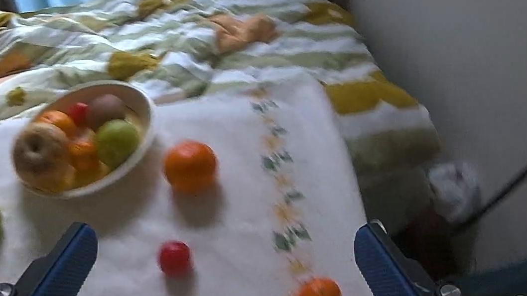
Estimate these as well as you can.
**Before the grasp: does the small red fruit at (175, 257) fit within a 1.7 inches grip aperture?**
Yes

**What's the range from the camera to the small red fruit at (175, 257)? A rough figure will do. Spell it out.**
Ten inches

